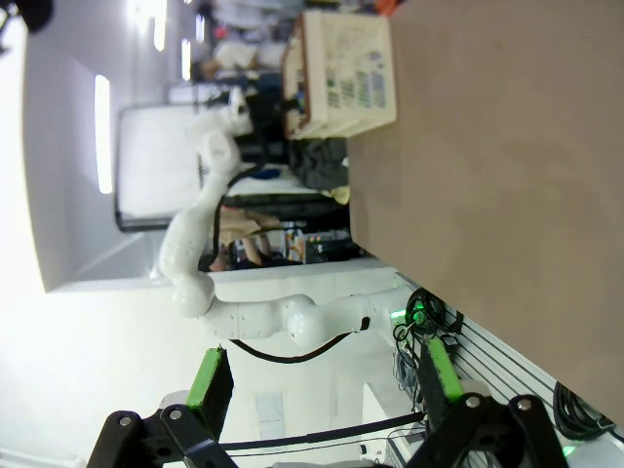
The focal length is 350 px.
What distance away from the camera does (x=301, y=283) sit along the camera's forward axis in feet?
5.412

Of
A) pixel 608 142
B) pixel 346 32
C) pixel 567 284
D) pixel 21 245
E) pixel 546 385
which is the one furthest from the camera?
pixel 21 245

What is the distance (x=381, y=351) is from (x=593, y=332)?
5.052 feet

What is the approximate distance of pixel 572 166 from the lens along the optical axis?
0.312 metres

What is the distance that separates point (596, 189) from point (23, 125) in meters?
2.223

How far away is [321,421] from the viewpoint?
1.798 metres

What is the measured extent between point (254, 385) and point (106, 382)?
82.8cm

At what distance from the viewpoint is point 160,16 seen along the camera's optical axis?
2.524 m

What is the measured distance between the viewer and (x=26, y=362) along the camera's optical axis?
4.992 feet

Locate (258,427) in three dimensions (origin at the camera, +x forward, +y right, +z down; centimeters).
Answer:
(176.1, -29.2, 102.1)

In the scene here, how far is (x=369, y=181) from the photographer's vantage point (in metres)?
0.936

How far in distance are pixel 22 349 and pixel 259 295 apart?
1484 millimetres

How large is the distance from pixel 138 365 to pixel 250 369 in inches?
22.95

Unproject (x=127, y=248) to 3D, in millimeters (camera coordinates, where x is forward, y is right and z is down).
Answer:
(2181, -1243, 46)

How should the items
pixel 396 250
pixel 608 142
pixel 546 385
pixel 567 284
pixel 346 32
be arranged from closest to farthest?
pixel 608 142, pixel 567 284, pixel 546 385, pixel 346 32, pixel 396 250

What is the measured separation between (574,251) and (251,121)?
82.4 centimetres

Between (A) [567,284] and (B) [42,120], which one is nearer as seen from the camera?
(A) [567,284]

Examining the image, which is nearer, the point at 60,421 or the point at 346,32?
the point at 346,32

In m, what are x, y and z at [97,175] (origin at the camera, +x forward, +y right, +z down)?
(2.021, -1.402, -0.428)

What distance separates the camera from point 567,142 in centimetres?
31.2

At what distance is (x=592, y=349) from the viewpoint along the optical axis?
29.5cm

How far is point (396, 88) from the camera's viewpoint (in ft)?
2.326

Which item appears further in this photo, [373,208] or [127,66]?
[127,66]
